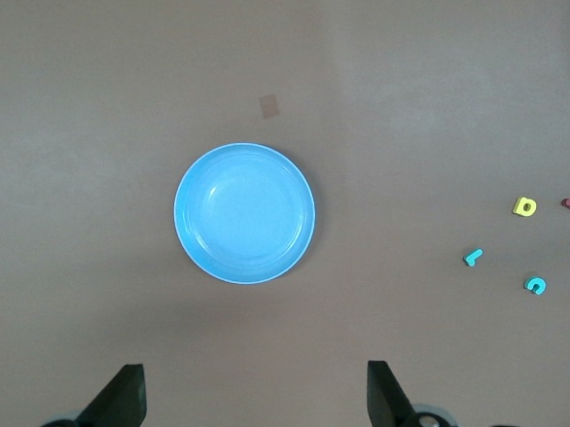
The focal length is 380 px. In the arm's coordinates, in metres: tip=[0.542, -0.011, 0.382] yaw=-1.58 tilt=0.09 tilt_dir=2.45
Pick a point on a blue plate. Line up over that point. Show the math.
Blue plate: at (243, 209)
Going straight down, the gripper lands at: (290, 229)
Gap right in the picture ≈ -0.067 m
Gap up in the picture ≈ 0.030 m
Picture right, in the arm's axes = (cos(yaw), sin(yaw)) = (cos(-1.58), sin(-1.58)) = (-0.009, -1.000)
Picture up, in the arm's axes = (-sin(yaw), cos(yaw)) = (1.000, -0.009)
Move = gap right × picture right + gap up × picture up = -0.067 × (-0.009, -1.000) + 0.030 × (1.000, -0.009) = (0.031, 0.067) m
New position = tip + move = (0.542, -0.011) + (0.031, 0.067) = (0.573, 0.056) m
Distance to move = √(0.031² + 0.067²) = 0.074 m
Already lined up (within 0.02 m)? 0.074 ≥ 0.02, so no
